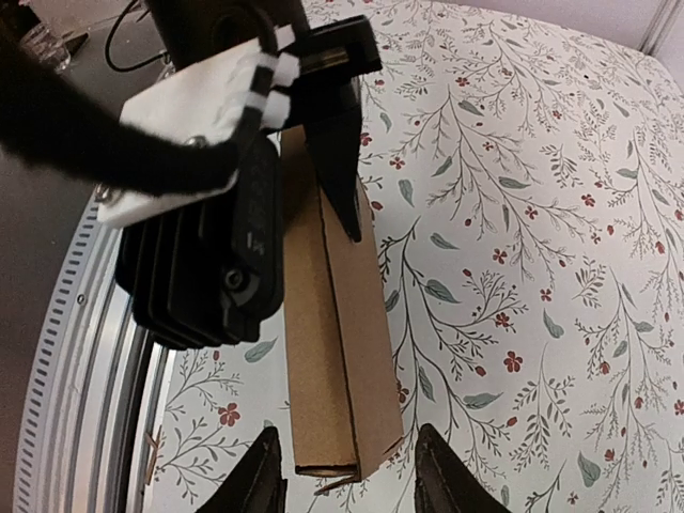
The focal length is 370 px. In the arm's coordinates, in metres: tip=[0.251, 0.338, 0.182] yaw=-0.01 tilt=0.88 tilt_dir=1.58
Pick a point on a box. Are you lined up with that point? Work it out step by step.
Box: at (347, 430)
Where the gripper would land if it went straight down: (351, 436)
Error right in the picture ≈ -0.001 m
Error up in the picture ≈ 0.002 m
Picture right, in the arm's axes = (cos(yaw), sin(yaw)) = (cos(-0.01), sin(-0.01)) = (1.000, -0.010)
Picture up, in the arm's axes = (-sin(yaw), cos(yaw)) = (0.010, 1.000)
Move = error right × picture right + error up × picture up = -0.001 × (1.000, -0.010) + 0.002 × (0.010, 1.000) = (-0.001, 0.002) m
Target = tip + move = (0.251, 0.338) + (-0.001, 0.002) = (0.250, 0.340) m
Length of the move = √((-0.001)² + 0.002²) = 0.002 m
Lined up (within 0.02 m)? 0.002 < 0.02, so yes
